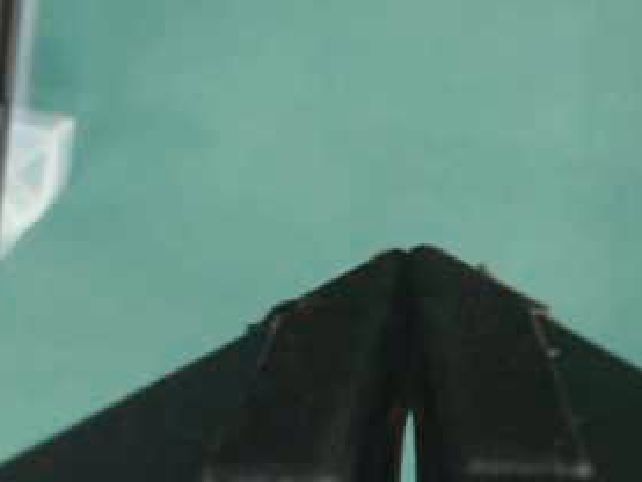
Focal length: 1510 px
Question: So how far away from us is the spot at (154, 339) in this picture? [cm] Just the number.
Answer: 41.5

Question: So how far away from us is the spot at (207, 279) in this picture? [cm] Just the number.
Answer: 40.6

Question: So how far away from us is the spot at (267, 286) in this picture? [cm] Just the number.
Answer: 40.4

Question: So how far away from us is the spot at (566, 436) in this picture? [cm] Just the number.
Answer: 9.9

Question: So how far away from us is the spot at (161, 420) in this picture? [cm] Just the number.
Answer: 10.4

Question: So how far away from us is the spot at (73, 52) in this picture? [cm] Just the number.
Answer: 38.9

